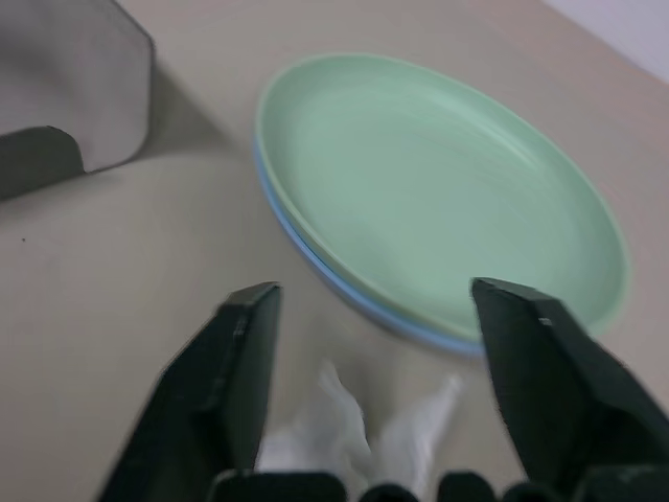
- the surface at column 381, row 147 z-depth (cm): 23.9
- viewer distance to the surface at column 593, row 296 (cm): 20.1
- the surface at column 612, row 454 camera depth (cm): 6.4
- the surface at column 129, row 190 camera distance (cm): 17.2
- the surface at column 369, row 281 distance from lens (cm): 15.8
